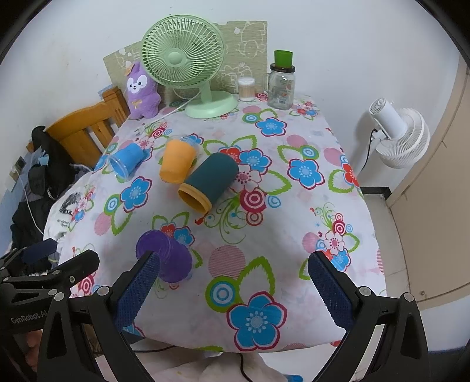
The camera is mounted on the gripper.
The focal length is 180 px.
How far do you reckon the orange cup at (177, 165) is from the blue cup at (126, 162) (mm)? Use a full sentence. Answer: The actual distance between the orange cup at (177, 165) and the blue cup at (126, 162) is close to 145 millimeters.
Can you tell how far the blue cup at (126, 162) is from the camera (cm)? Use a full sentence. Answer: The blue cup at (126, 162) sits 35.9 centimeters from the camera.
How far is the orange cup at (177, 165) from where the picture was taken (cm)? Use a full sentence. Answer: Along the camera's viewing axis, the orange cup at (177, 165) is 33.2 centimeters out.
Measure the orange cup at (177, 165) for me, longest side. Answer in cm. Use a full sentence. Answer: The estimated length of the orange cup at (177, 165) is 9.0 centimeters.
